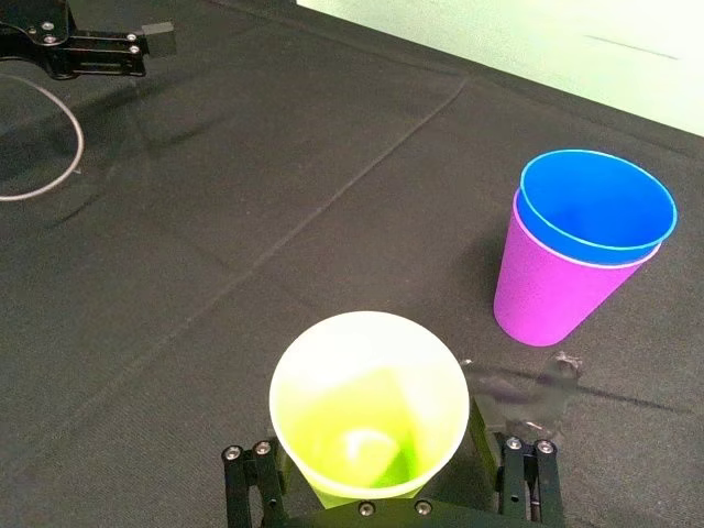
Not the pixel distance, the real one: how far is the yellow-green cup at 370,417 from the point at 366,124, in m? 0.278 m
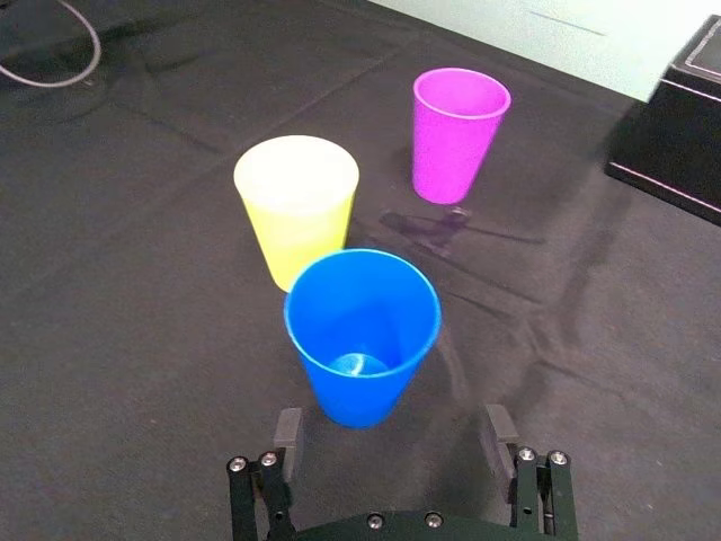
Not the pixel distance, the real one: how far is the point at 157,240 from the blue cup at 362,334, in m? 0.166 m
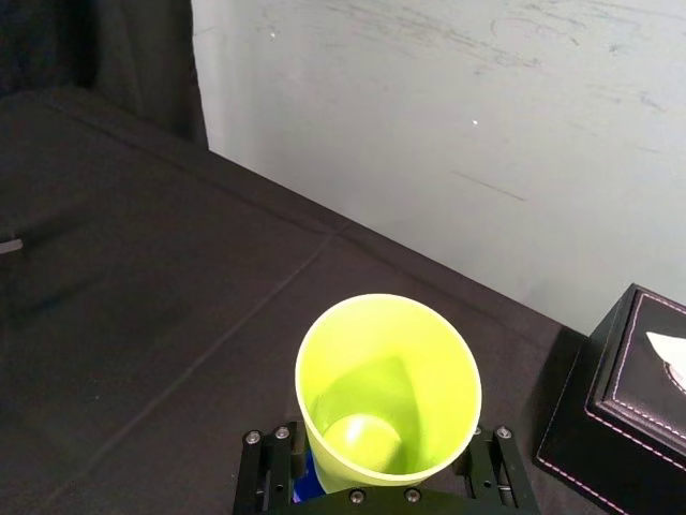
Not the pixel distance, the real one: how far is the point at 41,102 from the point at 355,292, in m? 0.607 m
